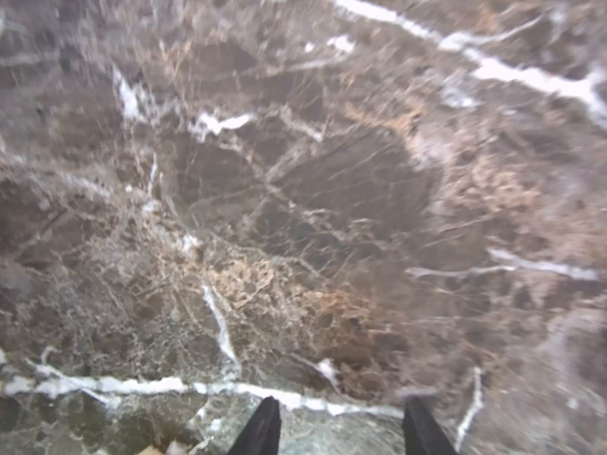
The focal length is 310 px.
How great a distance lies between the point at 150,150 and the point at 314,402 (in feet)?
0.44

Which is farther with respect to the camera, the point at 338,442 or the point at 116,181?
the point at 116,181

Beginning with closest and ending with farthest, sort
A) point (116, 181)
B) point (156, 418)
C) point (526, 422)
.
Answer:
point (526, 422) → point (156, 418) → point (116, 181)

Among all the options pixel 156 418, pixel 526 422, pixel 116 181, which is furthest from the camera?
pixel 116 181

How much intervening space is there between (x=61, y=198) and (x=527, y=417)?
230 millimetres

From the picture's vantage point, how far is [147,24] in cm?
17.1

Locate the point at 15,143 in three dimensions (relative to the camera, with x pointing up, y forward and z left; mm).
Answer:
(38, 170, 140)

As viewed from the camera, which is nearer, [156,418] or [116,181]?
[156,418]

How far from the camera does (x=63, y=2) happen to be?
7.10 inches

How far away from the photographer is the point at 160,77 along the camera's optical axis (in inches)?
6.50

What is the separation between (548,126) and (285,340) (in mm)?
153

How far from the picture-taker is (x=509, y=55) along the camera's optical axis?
0.465 feet

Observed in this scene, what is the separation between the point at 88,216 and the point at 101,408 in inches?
3.19

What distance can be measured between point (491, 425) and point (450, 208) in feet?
0.29

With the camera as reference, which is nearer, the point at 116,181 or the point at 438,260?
the point at 438,260

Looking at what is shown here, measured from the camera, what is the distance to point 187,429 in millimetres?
134

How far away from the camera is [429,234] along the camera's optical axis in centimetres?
13.3

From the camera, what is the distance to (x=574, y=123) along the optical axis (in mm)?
132

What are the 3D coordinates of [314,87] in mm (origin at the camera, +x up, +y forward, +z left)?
(64, 153, -7)

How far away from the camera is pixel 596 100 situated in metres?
0.13

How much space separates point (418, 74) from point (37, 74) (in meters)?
0.19

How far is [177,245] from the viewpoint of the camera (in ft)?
0.49

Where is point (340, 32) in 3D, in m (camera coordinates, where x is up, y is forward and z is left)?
(0.091, 0.156, -0.019)
